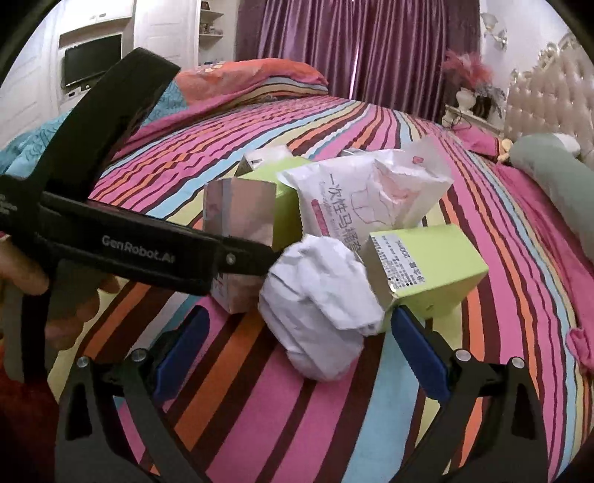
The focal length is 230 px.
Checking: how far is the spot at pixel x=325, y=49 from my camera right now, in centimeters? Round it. 180cm
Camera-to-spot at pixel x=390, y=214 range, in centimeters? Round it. 14cm
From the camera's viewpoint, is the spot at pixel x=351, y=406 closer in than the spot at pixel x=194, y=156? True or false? true
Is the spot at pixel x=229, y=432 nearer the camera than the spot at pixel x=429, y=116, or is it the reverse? the spot at pixel x=229, y=432
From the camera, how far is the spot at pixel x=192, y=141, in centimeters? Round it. 41cm
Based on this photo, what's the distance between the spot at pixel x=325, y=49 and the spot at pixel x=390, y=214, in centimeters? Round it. 267cm
